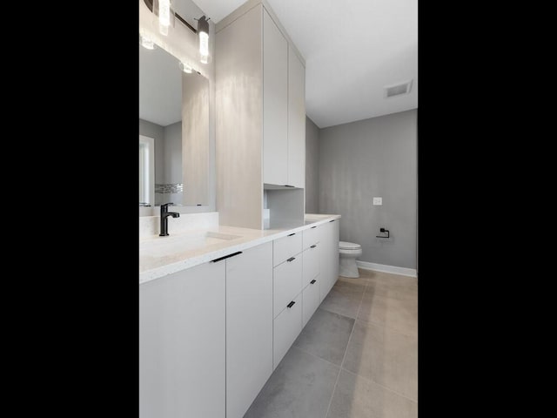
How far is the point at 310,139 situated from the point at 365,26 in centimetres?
164

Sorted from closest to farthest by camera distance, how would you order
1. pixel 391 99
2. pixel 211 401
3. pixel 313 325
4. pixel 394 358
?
pixel 211 401 → pixel 394 358 → pixel 313 325 → pixel 391 99

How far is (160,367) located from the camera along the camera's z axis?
0.64 metres

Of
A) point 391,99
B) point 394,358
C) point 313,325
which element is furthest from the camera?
point 391,99

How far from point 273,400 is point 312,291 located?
80 cm

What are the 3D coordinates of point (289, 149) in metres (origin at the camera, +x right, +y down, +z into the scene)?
(0.09, -0.49, 1.75)

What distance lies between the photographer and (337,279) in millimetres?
2613

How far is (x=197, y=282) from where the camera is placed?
0.75 m

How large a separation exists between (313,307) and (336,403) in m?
0.73

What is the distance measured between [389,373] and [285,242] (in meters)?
0.99

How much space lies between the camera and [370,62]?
1.99 meters

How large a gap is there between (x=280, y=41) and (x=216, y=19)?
48cm

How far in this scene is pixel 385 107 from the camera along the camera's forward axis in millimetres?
2814

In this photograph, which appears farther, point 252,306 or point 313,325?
point 313,325

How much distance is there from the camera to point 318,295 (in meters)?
1.90

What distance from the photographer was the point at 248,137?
141 centimetres

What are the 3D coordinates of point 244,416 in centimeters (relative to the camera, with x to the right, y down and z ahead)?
(-16, 98, 100)

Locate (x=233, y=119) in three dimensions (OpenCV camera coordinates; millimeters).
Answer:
(-313, -623, 1471)

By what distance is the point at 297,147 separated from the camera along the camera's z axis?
1.88 metres

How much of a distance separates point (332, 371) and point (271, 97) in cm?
180

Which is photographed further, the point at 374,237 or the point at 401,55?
the point at 374,237

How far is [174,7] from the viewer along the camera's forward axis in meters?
1.23

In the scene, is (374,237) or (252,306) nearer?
(252,306)
